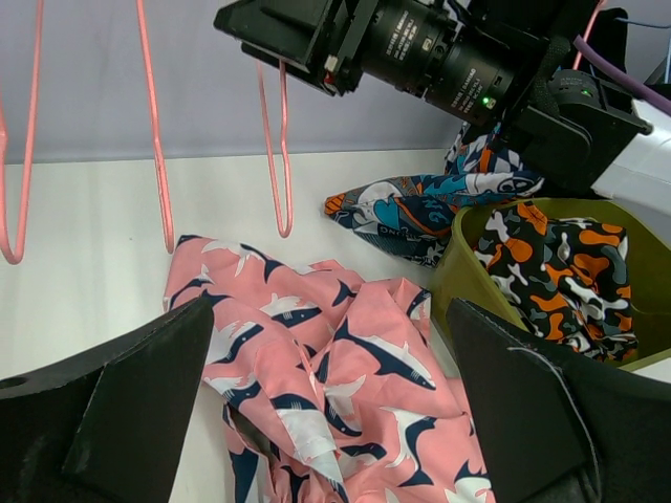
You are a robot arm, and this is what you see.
Would you say the pink shark-print shorts @ column 336, row 387 or pixel column 539, row 467 is farther from the camera? Answer: the pink shark-print shorts @ column 336, row 387
How far is pixel column 493, row 286 from me, looking through this camera? Answer: It's about 19.1 inches away.
Need depth of pixel column 549, row 308 from the camera. Answer: It's 18.3 inches away.
Pixel column 121, row 308 is less than 50 inches from camera, true? Write 1 for yes and 0 for no. Answer: 1
